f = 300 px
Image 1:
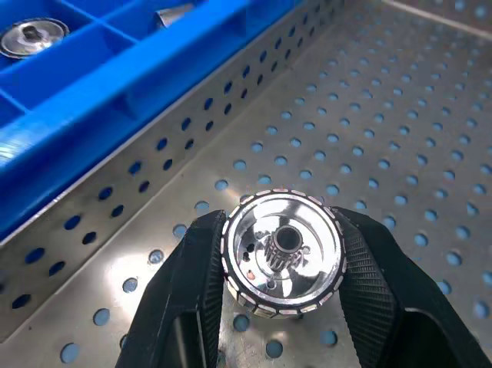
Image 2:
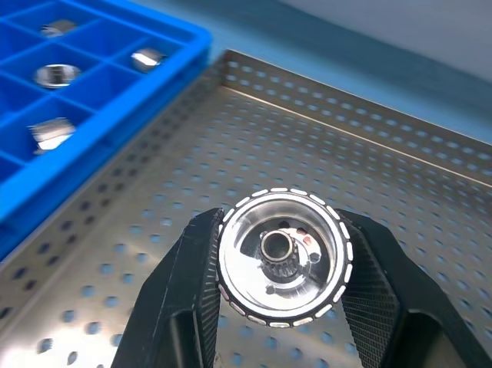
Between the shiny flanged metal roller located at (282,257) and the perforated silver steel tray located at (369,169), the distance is 0.264 meters.
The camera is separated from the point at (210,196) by 0.247 meters.
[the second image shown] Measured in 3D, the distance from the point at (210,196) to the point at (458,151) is 0.251 meters.
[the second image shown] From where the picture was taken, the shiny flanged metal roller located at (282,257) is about 0.077 meters away.
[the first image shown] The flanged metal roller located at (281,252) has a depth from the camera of 0.082 meters.
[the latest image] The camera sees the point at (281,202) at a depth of 0.084 meters.
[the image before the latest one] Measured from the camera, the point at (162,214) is 0.155 meters away.
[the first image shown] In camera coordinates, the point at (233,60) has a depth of 0.158 meters.
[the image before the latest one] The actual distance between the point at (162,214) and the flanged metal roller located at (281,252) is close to 0.088 meters.
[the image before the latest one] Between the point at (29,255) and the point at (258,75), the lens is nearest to the point at (29,255).
